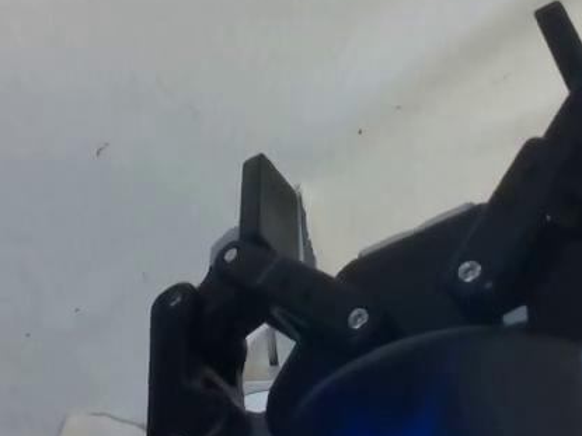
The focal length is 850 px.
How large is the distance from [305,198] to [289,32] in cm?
13.8

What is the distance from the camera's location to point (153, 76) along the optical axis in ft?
2.007

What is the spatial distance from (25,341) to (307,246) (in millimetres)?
277

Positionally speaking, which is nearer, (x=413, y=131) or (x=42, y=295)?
(x=413, y=131)

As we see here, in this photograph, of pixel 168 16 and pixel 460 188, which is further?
pixel 460 188

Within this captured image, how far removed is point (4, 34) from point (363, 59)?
9.85 inches

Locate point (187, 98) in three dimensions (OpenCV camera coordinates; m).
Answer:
(-0.076, -0.087, 0.621)

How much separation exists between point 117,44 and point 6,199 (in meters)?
0.169

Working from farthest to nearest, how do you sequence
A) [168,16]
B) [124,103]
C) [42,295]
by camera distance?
[42,295] > [124,103] > [168,16]

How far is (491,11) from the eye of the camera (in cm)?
57.6

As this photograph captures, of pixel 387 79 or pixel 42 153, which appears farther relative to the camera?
pixel 42 153

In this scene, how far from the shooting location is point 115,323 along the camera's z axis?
75.2cm

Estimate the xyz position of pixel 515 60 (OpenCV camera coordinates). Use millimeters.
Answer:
(156, -110, 596)

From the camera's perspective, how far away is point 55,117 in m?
0.634

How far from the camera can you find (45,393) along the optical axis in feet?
2.639

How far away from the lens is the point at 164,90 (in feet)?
2.028

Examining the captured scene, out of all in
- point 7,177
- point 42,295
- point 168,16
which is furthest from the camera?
point 42,295

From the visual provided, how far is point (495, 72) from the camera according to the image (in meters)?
0.601

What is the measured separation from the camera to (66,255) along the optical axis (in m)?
0.709

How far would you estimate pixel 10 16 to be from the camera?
589 mm

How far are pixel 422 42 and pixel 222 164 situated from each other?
17.6 centimetres

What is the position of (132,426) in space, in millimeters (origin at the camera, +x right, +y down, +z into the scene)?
(-152, 201, 822)

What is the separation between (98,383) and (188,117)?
0.984 feet
